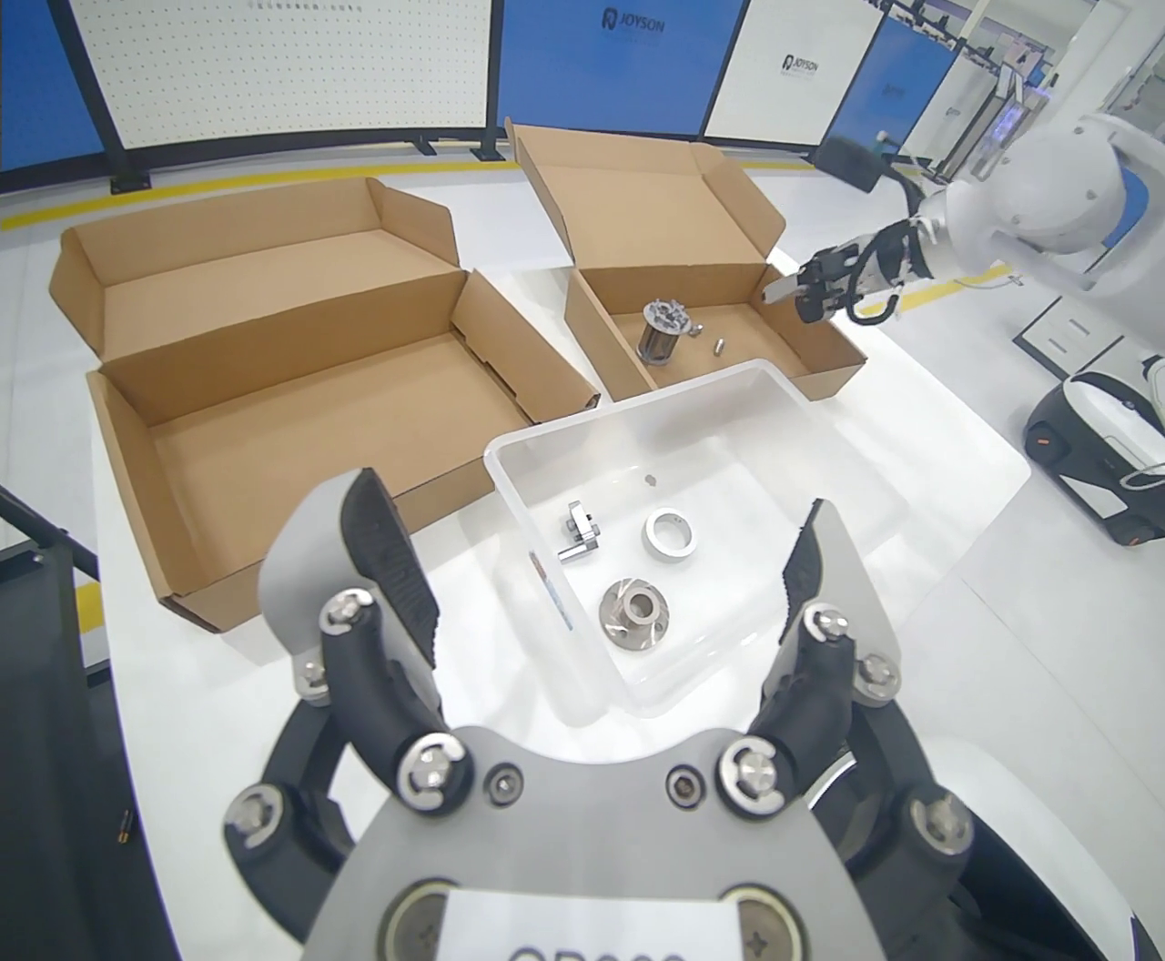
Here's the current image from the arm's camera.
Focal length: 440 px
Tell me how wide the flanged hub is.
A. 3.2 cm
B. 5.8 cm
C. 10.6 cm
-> B
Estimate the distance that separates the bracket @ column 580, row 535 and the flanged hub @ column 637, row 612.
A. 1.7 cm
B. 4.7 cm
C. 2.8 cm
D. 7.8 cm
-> D
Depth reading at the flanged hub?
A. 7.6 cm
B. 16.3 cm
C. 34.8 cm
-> C
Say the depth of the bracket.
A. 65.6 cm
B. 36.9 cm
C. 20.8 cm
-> B
